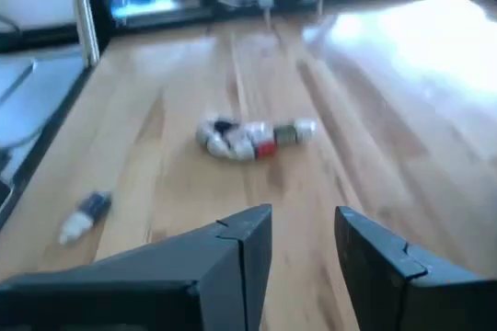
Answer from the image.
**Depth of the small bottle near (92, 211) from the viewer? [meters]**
0.257

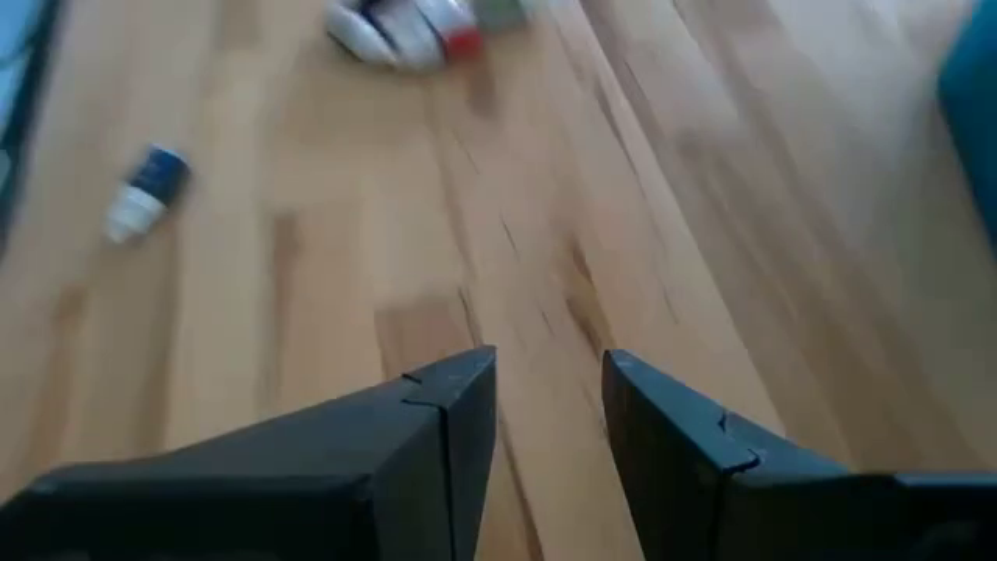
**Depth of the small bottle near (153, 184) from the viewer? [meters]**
0.240

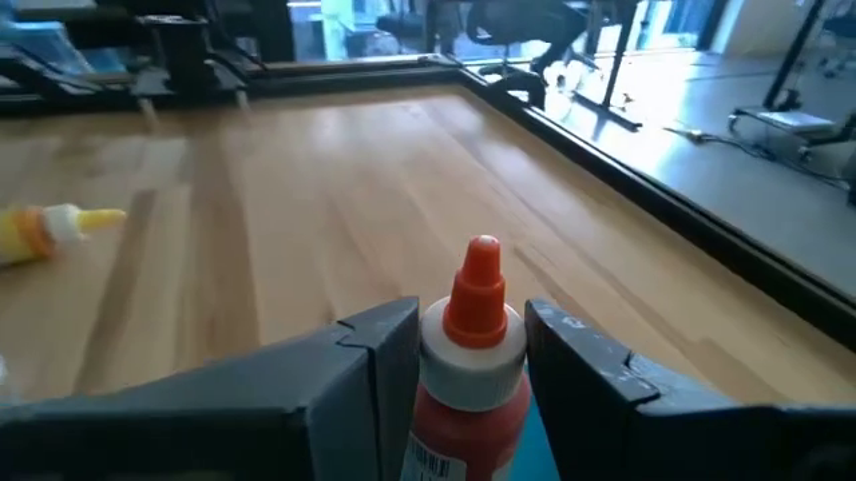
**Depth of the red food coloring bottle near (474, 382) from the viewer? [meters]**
0.099

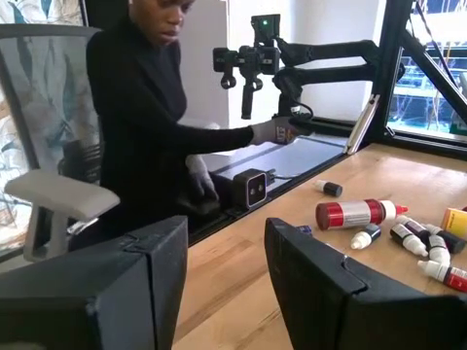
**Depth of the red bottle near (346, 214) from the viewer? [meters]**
0.396

